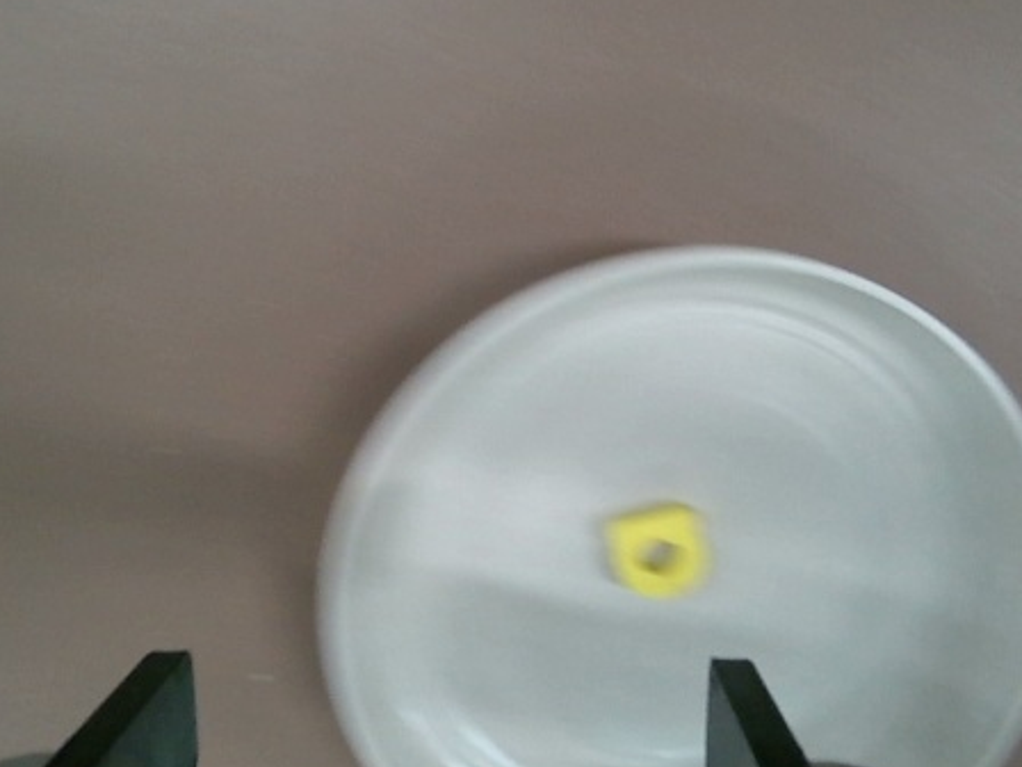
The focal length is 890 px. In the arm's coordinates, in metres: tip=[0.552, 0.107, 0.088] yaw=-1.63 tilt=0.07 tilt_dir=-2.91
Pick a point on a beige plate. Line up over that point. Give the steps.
Beige plate: pixel (877, 402)
Spot straight below the gripper: (468, 521)
Offset right in the picture ≈ 0.112 m
Offset up in the picture ≈ 0.032 m
Picture right, in the arm's axes = (cos(yaw), sin(yaw)) = (cos(-1.63), sin(-1.63)) = (-0.059, -0.998)
Picture up, in the arm's axes = (-sin(yaw), cos(yaw)) = (0.998, -0.059)
Move = offset right × picture right + offset up × picture up = 0.112 × (-0.059, -0.998) + 0.032 × (0.998, -0.059) = (0.025, -0.114) m
Goal = tip + move = (0.552, 0.107) + (0.025, -0.114) = (0.577, -0.007) m
Length of the move = √(0.025² + (-0.114)²) = 0.117 m
Lined up before the move (within 0.02 m)? 0.117 ≥ 0.02, so no
